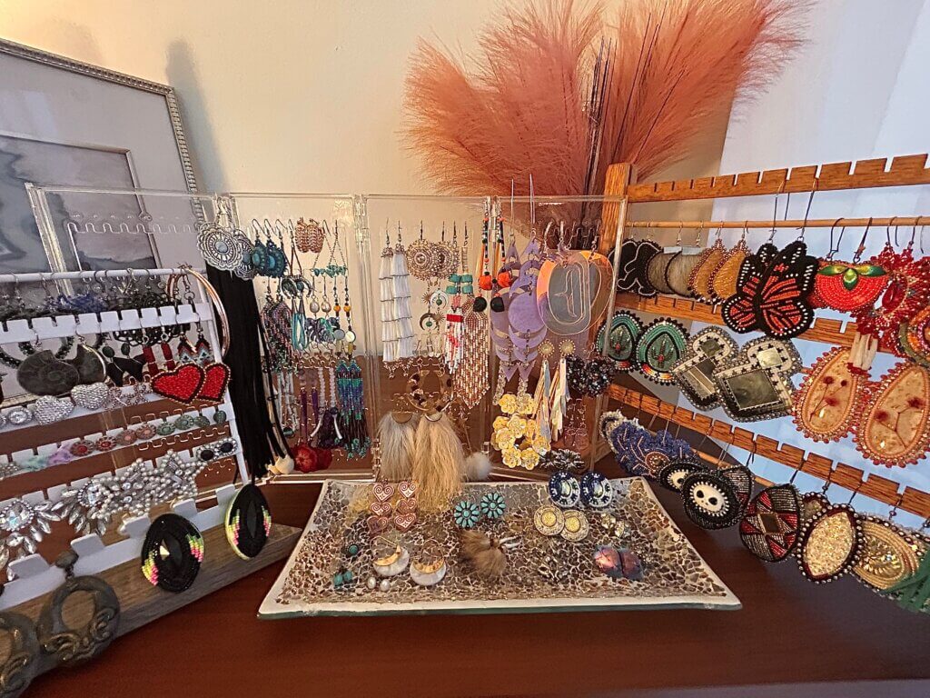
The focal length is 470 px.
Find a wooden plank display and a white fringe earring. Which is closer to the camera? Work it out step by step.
Wooden plank display: at (166, 603), depth ≈ 31.8 cm
White fringe earring: at (401, 302), depth ≈ 41.1 cm
Depths: 31.8 < 41.1
Closer to the camera: wooden plank display
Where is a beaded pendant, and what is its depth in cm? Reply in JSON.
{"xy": [773, 293], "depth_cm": 32.4}
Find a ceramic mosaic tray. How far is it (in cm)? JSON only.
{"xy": [523, 574], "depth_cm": 34.8}
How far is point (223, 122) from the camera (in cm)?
52.8
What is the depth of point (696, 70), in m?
0.392
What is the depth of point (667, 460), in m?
0.401
